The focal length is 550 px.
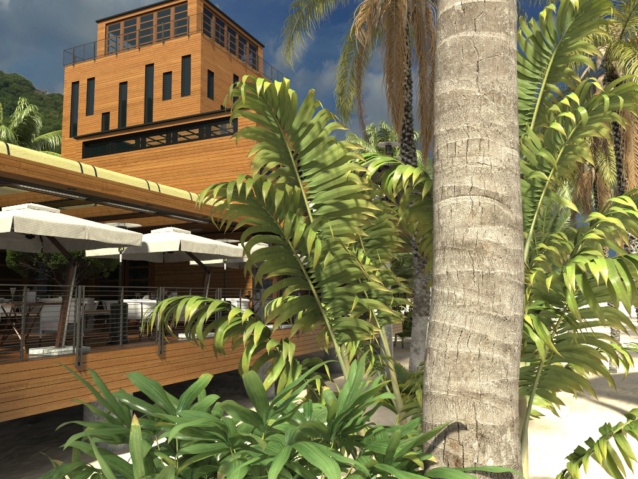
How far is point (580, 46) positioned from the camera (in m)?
4.32

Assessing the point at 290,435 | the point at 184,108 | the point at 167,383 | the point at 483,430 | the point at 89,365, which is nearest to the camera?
the point at 483,430

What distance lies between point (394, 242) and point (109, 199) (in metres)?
8.03

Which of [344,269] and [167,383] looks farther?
[167,383]

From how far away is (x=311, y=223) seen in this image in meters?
3.57

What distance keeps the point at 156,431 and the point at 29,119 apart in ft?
126

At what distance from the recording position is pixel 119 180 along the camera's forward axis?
43.5 feet

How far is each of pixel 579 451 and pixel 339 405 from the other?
87.8 inches

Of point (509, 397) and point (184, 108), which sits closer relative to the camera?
point (509, 397)

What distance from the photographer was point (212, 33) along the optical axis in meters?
30.5

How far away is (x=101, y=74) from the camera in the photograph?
107 ft

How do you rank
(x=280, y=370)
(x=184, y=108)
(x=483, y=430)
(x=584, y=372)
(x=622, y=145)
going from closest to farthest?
1. (x=483, y=430)
2. (x=280, y=370)
3. (x=584, y=372)
4. (x=622, y=145)
5. (x=184, y=108)

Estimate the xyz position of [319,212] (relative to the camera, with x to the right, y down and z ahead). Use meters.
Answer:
(0.01, -0.11, 3.81)

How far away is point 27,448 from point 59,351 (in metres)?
2.91

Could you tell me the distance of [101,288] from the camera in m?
20.1

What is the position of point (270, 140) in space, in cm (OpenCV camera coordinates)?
(-33, -61, 382)

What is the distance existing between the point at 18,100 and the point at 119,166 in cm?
2345

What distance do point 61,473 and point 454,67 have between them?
2.33 metres

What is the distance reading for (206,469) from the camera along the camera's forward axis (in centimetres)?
247

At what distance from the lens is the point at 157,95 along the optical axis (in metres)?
30.6

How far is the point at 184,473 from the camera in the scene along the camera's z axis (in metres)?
2.41

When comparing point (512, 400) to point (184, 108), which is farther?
point (184, 108)

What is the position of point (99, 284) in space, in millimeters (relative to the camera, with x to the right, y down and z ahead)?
(-8012, 2033, 20152)
